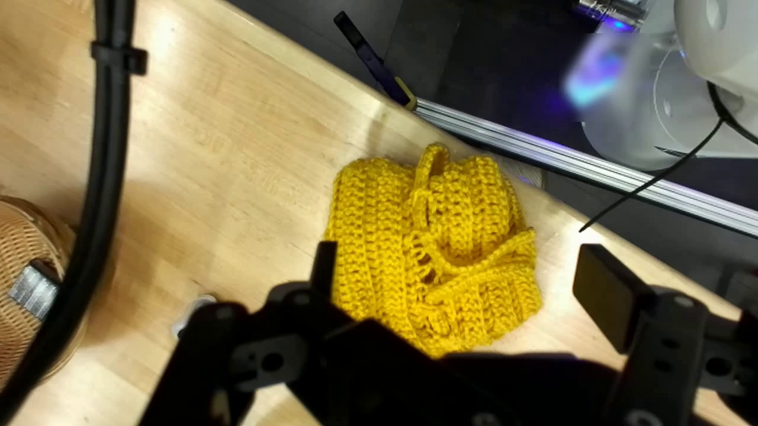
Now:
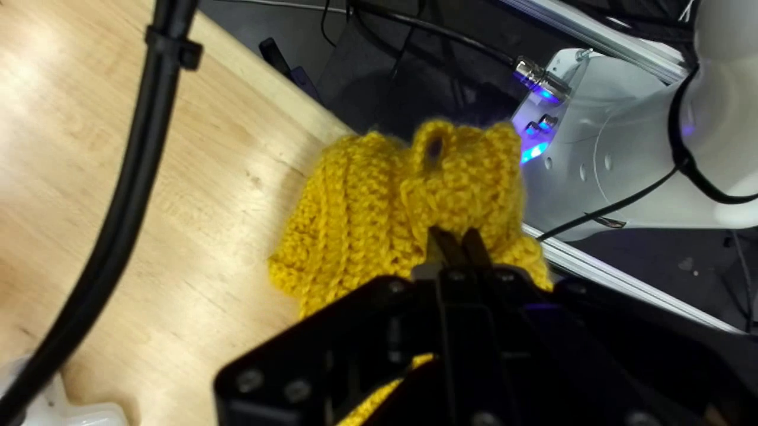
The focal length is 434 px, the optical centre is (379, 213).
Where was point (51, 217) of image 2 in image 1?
[197, 204]
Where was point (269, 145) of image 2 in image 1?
[337, 131]
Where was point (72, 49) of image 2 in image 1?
[189, 78]
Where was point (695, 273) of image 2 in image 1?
out of view
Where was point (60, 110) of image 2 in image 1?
[189, 126]
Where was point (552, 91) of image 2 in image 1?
[622, 19]
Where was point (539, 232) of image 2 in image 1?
[616, 166]
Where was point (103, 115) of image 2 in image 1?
[217, 125]
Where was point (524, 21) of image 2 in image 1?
out of view
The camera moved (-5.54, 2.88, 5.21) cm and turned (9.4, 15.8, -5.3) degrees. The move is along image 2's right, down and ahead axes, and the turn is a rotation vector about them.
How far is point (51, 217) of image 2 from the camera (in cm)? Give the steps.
Match in image 1: (197, 204)
Lens distortion: small
Corrected for the turn = (197, 204) rotated by (-9.4, -15.8, 5.3) degrees = (29, 255)
Disparity in y = 255 - 217 = 38 px
Pixels from centre = 255 - 213 = 42 px
Depth = (focal length * move down - pixels from centre * move ahead) / disparity = (434 * 2.88 - 42 * 5.21) / 38 = (1249.92 - 218.82) / 38 = 1031.1 / 38 = 27.1 cm
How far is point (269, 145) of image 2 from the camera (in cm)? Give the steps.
Match in image 1: (337, 131)
Lens distortion: small
Corrected for the turn = (337, 131) rotated by (-9.4, -15.8, 5.3) degrees = (217, 191)
Disparity in x = 217 - 269 = -52 px
Pixels from centre = 217 - 379 = -162 px
Depth = (focal length * move right - pixels from centre * move ahead) / disparity = (434 * (-5.54) - (-162) * 5.21) / (-52) = (-2404.36 - (-844.02)) / (-52) = -1560.34 / (-52) = 30.0 cm
